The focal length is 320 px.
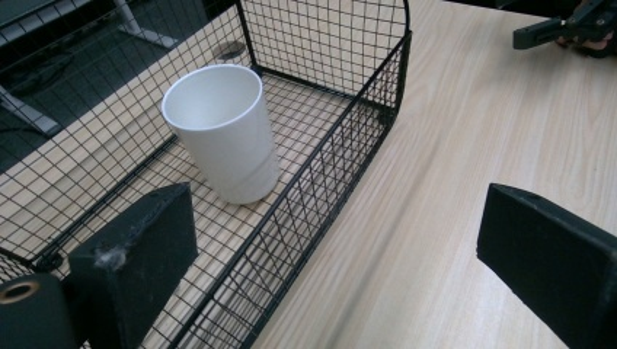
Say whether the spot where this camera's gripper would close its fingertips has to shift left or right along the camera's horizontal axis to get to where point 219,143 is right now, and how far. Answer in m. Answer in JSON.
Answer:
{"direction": "left", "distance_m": 0.070}

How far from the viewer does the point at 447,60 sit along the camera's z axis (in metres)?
0.407

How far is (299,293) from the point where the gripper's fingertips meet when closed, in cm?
15.8

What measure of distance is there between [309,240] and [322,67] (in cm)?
24.9

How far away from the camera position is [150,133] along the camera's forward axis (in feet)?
1.210

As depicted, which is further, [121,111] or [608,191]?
[121,111]

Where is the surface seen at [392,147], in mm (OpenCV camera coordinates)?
(86, -28, 327)

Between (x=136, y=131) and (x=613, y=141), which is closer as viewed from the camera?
(x=613, y=141)

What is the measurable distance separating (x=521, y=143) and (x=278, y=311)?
283mm

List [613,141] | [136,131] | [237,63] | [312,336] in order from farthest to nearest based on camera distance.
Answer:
[237,63] → [136,131] → [613,141] → [312,336]

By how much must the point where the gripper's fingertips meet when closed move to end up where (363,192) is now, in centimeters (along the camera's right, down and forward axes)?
(4.1, 0.9, 18.3)

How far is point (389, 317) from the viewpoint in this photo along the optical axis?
23.0 centimetres

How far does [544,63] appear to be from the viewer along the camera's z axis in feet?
1.263

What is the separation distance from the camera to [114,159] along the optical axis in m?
0.342

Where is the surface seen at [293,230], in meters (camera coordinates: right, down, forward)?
(-0.014, 0.049, 0.277)

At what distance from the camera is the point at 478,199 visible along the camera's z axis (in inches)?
11.07

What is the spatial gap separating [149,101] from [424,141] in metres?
0.341

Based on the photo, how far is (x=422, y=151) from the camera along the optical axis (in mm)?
319

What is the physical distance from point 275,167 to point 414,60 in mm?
254

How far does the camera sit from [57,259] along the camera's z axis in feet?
0.914

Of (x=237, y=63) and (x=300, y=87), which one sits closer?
(x=300, y=87)

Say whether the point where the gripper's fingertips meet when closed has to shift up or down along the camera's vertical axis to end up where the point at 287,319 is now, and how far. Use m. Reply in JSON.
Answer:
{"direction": "down", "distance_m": 0.101}

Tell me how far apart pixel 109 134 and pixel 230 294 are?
0.259 m

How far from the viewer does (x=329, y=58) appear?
0.431 m

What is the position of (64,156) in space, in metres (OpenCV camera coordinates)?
(-0.279, -0.021, 0.358)

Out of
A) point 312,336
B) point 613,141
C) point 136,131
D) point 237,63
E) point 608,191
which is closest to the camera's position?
point 312,336

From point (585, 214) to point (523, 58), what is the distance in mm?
225
